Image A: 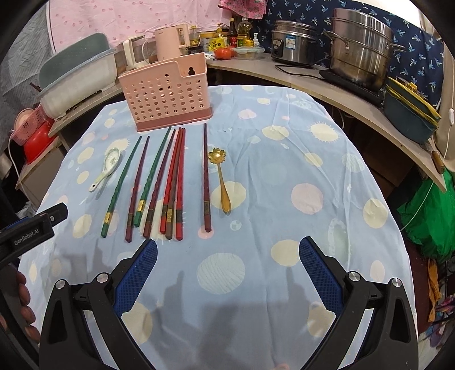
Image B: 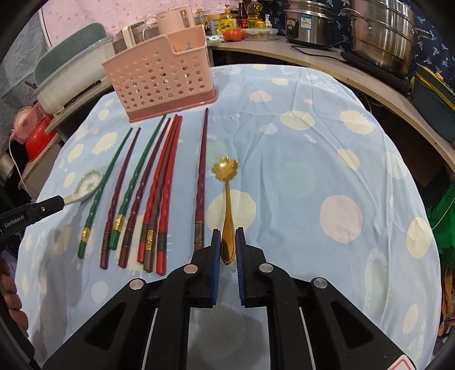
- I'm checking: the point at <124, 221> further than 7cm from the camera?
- yes
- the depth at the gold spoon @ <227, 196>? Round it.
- 17cm
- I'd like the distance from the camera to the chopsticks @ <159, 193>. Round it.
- 18cm
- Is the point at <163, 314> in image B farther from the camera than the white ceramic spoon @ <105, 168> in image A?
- no
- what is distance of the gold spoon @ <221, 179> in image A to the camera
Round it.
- 25cm
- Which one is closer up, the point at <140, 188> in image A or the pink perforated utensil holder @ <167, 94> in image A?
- the point at <140, 188> in image A
